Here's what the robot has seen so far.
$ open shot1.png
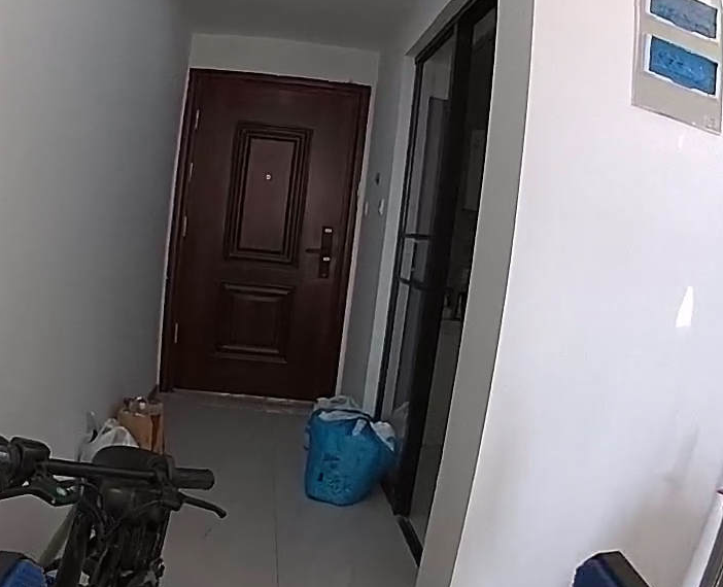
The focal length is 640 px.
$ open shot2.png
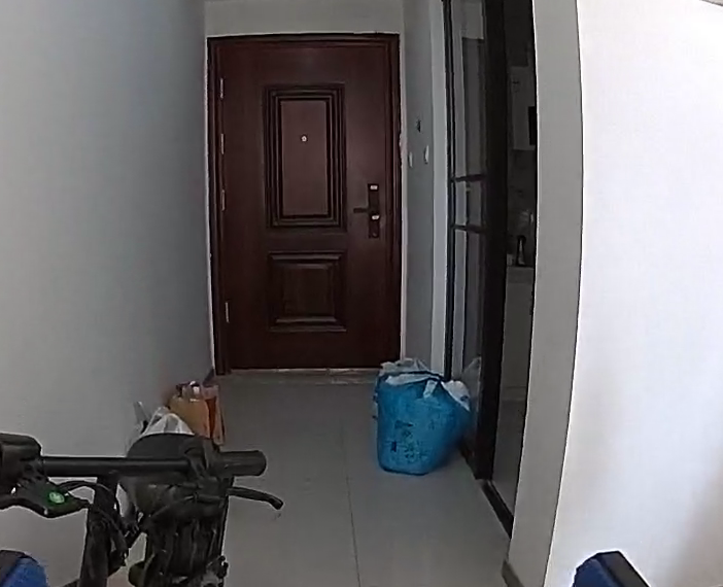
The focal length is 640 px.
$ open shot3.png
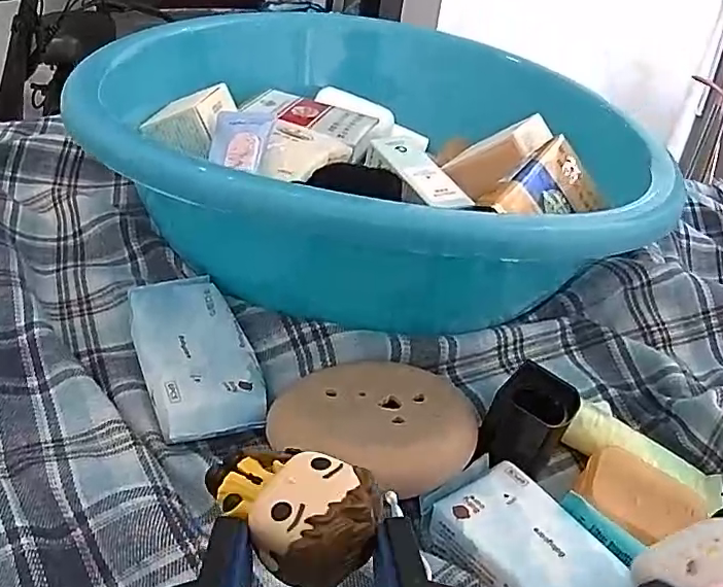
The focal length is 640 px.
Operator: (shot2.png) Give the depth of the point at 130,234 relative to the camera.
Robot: 227 centimeters, roughly.
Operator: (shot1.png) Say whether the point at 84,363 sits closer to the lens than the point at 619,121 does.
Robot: No
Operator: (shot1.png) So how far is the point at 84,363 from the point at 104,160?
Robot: About 80 centimeters apart.
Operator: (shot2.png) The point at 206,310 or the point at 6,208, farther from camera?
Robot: The point at 206,310, I'd say.
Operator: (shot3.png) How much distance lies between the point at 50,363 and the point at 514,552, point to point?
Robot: That's roughly 20 centimeters.
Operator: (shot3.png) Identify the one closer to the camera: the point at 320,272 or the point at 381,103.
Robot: the point at 320,272
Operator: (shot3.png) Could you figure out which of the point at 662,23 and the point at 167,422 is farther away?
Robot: The point at 662,23 is the more distant one.
